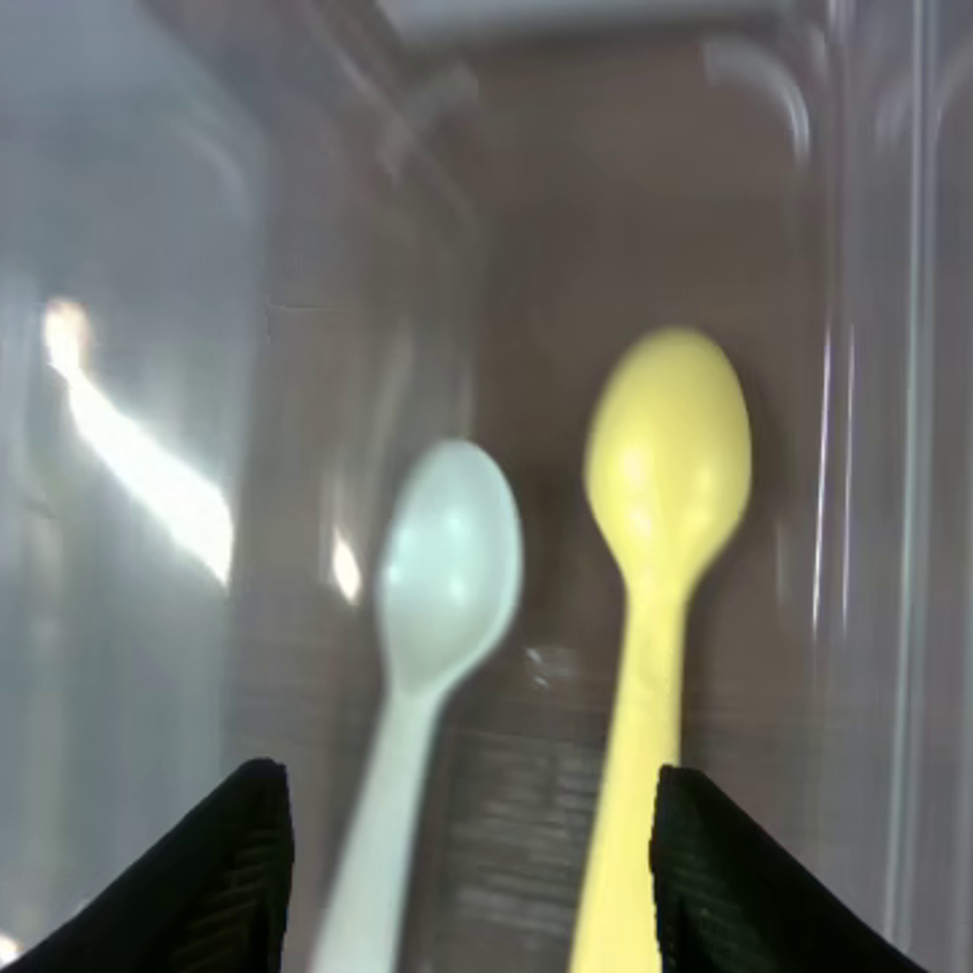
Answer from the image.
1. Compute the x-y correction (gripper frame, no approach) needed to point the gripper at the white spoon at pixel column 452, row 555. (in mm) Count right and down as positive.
[-5, 29]
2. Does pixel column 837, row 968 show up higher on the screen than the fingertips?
No.
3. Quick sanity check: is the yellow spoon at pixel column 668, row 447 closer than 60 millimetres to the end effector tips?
No.
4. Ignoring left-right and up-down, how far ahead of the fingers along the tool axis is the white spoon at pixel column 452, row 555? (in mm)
108
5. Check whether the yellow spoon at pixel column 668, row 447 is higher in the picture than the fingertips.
Yes.
